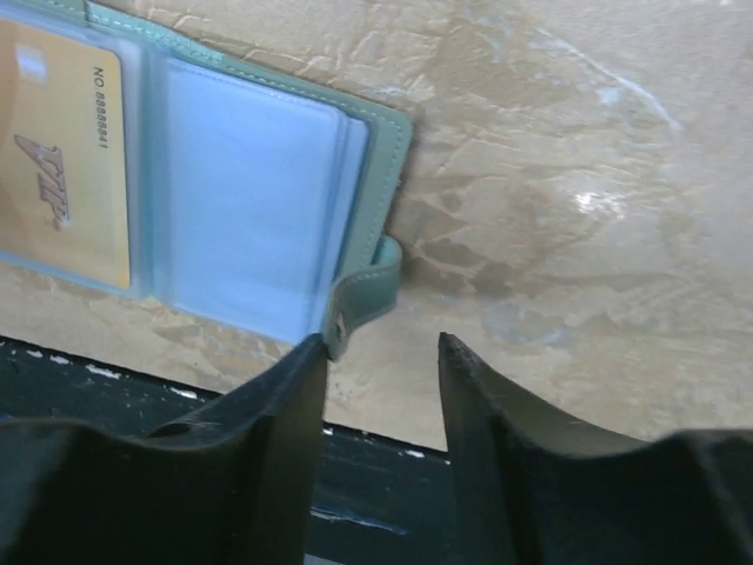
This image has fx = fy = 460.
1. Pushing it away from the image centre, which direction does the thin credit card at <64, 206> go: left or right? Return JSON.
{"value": "left"}
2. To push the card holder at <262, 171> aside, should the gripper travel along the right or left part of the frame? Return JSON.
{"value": "left"}
